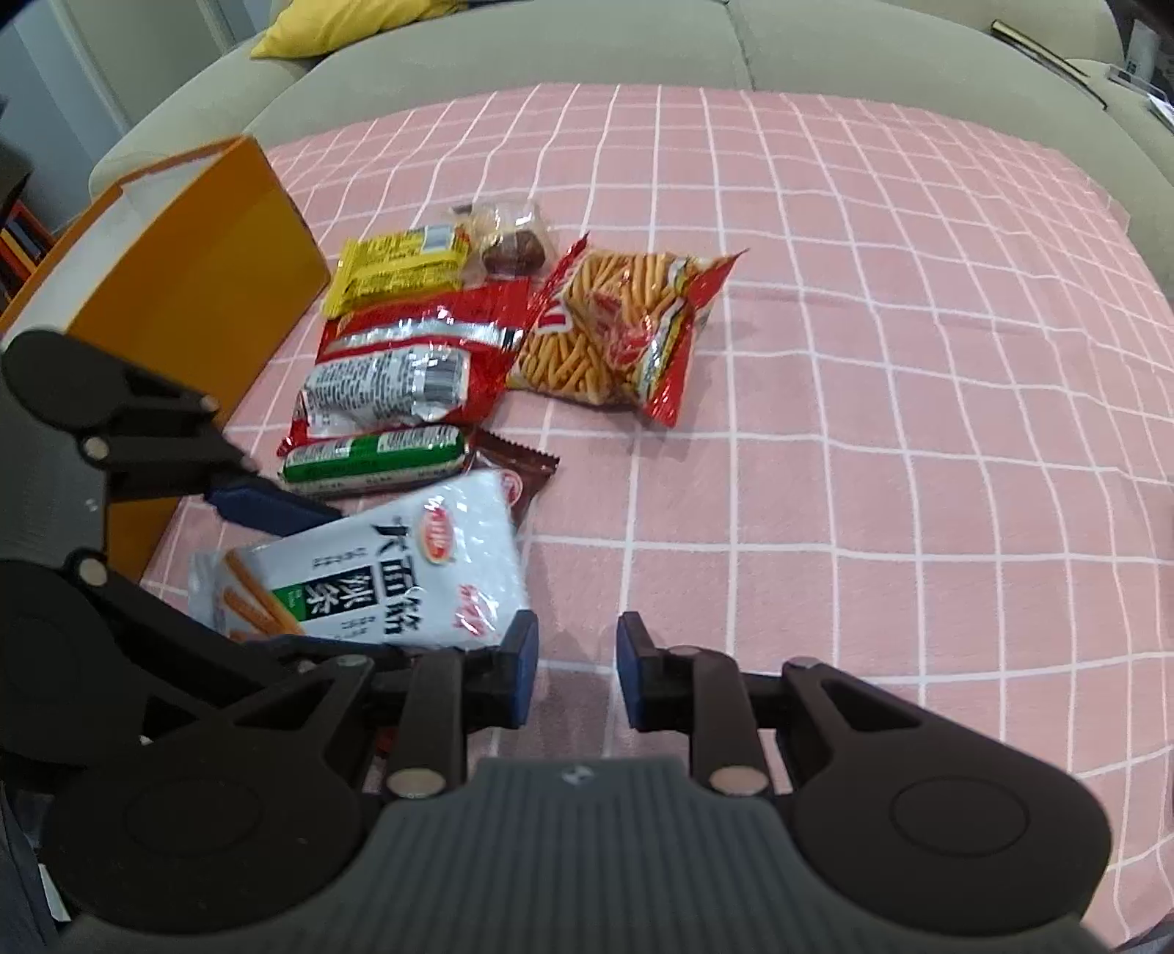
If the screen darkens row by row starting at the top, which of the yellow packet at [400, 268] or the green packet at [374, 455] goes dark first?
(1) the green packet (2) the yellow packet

(2) the yellow packet

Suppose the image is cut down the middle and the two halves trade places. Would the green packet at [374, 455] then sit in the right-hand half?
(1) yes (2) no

(1) yes

